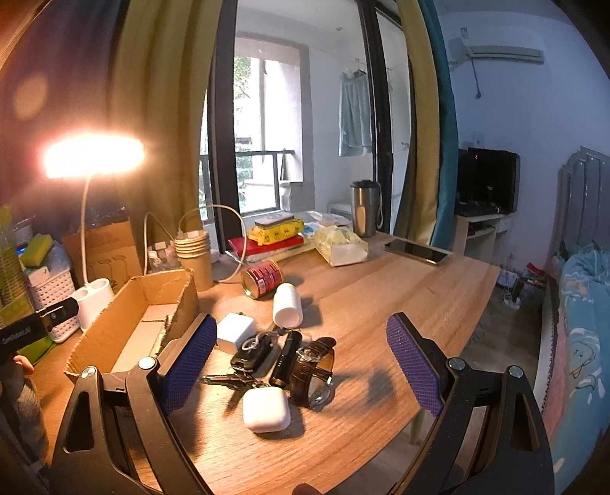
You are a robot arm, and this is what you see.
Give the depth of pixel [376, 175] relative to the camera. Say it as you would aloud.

One thousand one hundred thirty-two millimetres.

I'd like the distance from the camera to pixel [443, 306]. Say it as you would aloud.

Three hundred forty millimetres.

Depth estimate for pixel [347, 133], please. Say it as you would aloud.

One thousand eight hundred sixty millimetres.

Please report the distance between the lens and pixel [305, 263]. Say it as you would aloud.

Five hundred fifty-two millimetres.

